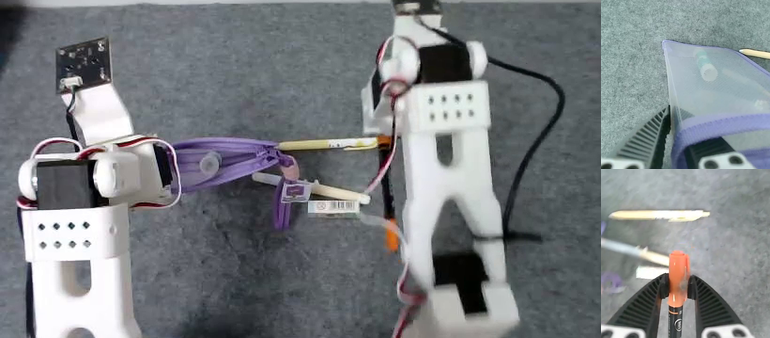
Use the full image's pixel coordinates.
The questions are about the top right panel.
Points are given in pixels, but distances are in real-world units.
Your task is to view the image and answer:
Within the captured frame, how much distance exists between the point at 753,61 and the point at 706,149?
238mm

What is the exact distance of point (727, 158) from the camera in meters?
0.071

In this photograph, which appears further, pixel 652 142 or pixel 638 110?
pixel 638 110

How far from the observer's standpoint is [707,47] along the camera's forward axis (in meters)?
0.274

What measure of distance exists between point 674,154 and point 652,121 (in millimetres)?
27

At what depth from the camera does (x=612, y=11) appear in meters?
0.265

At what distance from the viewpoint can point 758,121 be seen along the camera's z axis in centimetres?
8.4

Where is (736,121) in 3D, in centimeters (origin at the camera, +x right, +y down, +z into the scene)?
(2.7, 1.9, 8.4)

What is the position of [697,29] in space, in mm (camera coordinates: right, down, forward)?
(21, -97, 282)

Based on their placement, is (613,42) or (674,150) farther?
(613,42)

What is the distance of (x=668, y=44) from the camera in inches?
10.53

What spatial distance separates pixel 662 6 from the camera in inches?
10.86

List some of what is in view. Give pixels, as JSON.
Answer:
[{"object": "small green-and-white tube", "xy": [705, 67]}, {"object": "pouch", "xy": [729, 91]}]

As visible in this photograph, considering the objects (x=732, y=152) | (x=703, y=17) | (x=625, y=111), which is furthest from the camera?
(x=703, y=17)

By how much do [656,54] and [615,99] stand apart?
10.2 cm

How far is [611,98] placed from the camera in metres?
0.260

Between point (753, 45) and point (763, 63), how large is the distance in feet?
0.125

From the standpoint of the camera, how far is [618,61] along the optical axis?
263 mm
